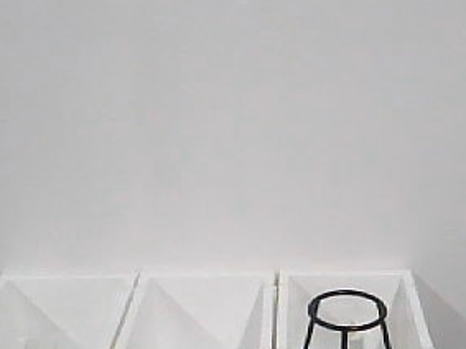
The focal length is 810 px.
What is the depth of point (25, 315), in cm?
94.1
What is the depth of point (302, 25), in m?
0.825
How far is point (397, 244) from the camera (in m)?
0.927
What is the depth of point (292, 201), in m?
0.905
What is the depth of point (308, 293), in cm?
93.8
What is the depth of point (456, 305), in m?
0.962
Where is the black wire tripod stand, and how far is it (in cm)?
(344, 311), 94.5 cm
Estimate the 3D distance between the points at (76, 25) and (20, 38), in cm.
6.1
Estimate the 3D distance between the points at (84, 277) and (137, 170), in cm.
14.4
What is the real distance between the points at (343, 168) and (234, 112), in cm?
13.3
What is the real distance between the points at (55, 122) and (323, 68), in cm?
29.0
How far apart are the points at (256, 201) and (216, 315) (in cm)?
14.4
